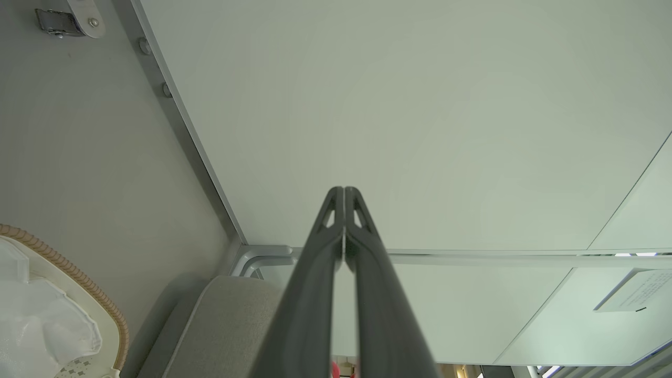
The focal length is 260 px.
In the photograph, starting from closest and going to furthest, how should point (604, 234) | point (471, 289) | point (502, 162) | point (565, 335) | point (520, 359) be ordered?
point (502, 162), point (604, 234), point (471, 289), point (565, 335), point (520, 359)

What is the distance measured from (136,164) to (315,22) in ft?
1.580

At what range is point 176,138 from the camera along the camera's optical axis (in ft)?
2.202

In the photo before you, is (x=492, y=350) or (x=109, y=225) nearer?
(x=109, y=225)

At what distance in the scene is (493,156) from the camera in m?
0.585

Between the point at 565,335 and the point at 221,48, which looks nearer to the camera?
the point at 221,48

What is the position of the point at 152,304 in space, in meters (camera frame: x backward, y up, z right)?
(-0.577, -0.289, -0.428)

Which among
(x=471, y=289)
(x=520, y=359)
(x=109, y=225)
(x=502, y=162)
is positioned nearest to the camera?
(x=109, y=225)

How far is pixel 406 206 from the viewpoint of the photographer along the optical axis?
72.1 centimetres

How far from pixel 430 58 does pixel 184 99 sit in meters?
0.538

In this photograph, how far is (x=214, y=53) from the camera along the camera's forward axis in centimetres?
51.2

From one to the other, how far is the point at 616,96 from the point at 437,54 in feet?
1.201

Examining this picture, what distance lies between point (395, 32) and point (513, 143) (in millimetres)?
354

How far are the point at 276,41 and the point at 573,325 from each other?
140.4 cm

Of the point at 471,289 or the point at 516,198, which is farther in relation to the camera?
the point at 471,289

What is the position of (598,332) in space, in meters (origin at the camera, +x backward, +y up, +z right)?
(-0.948, -0.608, 1.050)

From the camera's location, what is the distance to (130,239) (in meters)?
0.529

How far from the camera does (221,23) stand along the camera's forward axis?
1.567 feet

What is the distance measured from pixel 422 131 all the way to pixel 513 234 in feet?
1.480

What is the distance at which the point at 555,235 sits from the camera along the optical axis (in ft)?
2.336

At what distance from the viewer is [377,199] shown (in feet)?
2.340

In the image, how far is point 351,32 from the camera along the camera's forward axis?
0.470 metres

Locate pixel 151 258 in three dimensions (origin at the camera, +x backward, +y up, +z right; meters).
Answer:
(-0.582, -0.182, -0.431)
